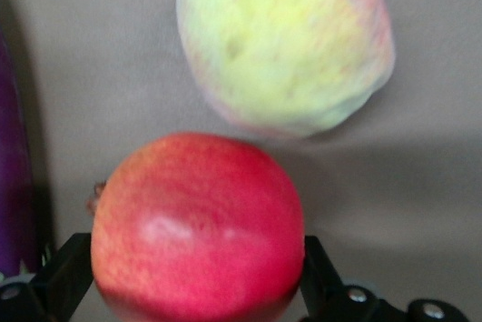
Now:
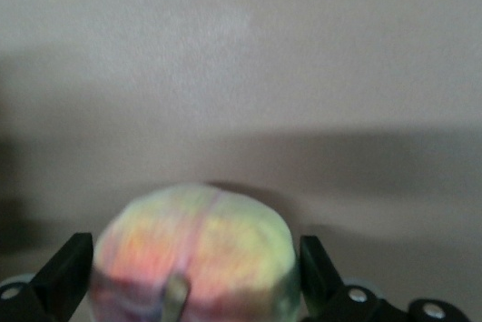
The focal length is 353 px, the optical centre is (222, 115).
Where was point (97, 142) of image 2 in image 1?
[132, 72]
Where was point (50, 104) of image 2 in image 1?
[80, 41]
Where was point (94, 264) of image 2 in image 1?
moved
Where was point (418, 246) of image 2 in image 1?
out of view
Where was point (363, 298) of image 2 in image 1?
on the gripper
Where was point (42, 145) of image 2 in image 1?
[75, 85]
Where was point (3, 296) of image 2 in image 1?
on the gripper
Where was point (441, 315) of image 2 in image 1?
on the gripper
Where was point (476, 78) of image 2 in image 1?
out of view
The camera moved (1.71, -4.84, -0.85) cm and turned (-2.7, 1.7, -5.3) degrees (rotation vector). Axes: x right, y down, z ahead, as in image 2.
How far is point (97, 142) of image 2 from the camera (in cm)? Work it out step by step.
Same point in image 1: (132, 72)
Lens distortion: small
With the camera's turn undone = (132, 72) rotated by (2.7, -1.7, 5.3) degrees = (125, 46)
Parallax in y = 46 - 142 = -96 px
Pixels from centre = 46 - 115 = -69 px
Depth = (focal length · move down - pixels from centre · move ahead) / parallax = (353 · (-4.84) - (-69) · (-0.85)) / (-96) = (-1708.52 - 58.65) / (-96) = -1767.17 / (-96) = 18.4 cm
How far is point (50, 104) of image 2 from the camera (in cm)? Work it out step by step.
Same point in image 1: (80, 41)
Lens distortion: small
With the camera's turn undone = (80, 41) rotated by (2.7, -1.7, 5.3) degrees = (74, 9)
Parallax in y = 9 - 104 = -95 px
Pixels from centre = 9 - 115 = -106 px
Depth = (focal length · move down - pixels from centre · move ahead) / parallax = (353 · (-4.84) - (-106) · (-0.85)) / (-95) = (-1708.52 - 90.1) / (-95) = -1798.62 / (-95) = 18.9 cm
